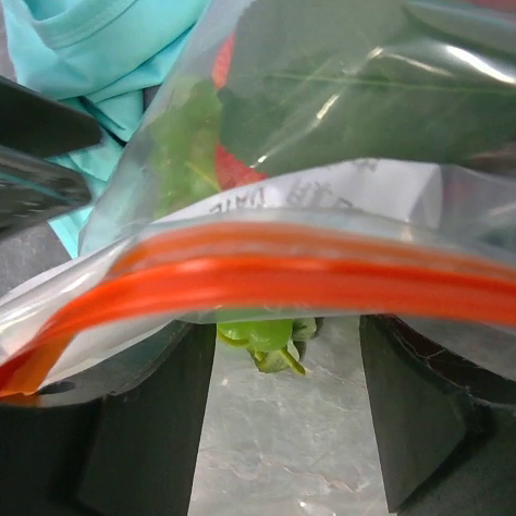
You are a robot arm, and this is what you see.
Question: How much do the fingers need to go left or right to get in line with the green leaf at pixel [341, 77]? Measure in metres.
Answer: 0.022 metres to the right

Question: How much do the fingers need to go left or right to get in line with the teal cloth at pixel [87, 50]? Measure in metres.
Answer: 0.107 metres to the left

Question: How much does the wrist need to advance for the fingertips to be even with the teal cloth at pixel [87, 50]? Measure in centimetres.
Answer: 14.7 centimetres

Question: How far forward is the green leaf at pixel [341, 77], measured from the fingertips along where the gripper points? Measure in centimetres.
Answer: 8.0 centimetres

